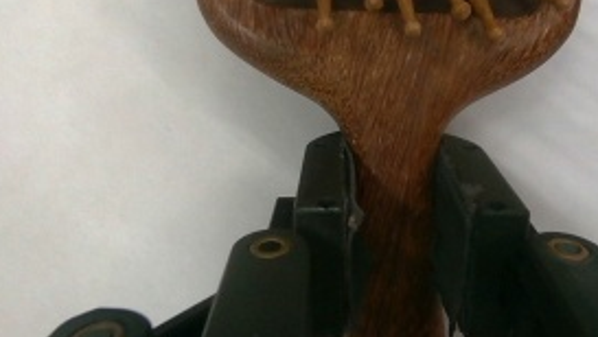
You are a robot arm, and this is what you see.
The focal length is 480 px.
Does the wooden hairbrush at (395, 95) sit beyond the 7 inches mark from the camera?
nope
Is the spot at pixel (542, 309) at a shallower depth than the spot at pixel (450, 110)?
yep
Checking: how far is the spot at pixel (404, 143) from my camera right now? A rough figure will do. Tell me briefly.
Close to 3 inches.
